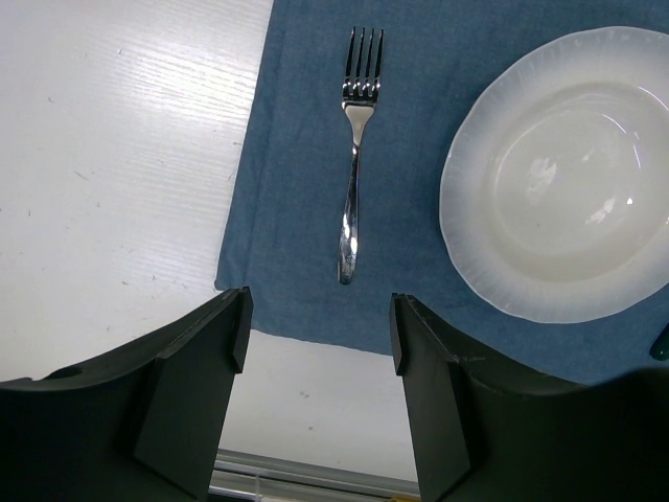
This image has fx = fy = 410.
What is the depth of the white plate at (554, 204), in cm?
29.3
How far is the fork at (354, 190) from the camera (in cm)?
31.0
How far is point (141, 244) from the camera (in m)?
0.337
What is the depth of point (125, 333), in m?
0.365
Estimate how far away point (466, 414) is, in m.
0.069
